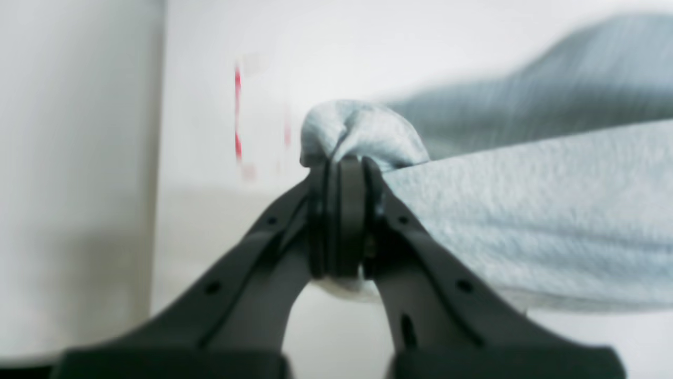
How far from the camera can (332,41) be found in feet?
1.26

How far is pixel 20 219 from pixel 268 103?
1.267 feet

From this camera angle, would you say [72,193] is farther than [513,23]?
Yes

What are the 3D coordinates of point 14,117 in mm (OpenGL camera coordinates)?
(-456, 104, -387)

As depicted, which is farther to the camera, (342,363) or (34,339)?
(34,339)

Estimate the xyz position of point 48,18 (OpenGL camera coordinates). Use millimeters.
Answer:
(-432, 256, -408)

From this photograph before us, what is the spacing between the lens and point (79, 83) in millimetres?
443

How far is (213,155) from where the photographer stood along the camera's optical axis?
1.396ft

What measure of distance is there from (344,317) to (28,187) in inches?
19.03

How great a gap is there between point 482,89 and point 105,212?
0.57 meters

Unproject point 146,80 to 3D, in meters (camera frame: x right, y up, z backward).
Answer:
(-0.355, 0.204, -0.514)

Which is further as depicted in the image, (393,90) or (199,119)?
(199,119)

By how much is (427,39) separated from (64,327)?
660 mm

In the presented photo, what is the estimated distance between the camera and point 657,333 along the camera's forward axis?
0.661 ft

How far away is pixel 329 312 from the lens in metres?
0.30

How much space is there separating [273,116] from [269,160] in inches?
2.57

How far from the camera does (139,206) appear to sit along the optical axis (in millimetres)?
496

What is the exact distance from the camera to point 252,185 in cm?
38.3

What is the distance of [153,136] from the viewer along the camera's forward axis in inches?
19.82

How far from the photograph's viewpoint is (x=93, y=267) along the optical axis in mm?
453

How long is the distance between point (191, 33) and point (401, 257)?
606 millimetres
